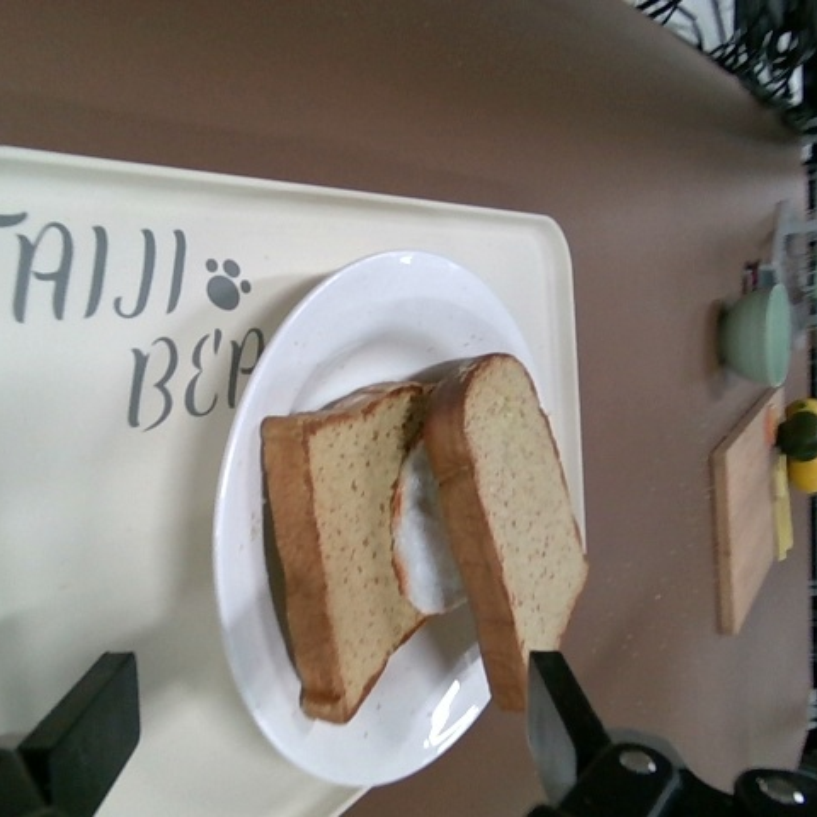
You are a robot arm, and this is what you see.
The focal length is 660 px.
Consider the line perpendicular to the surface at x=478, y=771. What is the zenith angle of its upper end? 0 degrees
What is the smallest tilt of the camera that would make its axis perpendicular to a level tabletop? 52 degrees
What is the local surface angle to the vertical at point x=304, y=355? 59 degrees
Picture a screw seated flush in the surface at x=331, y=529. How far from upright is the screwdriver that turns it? 13 degrees
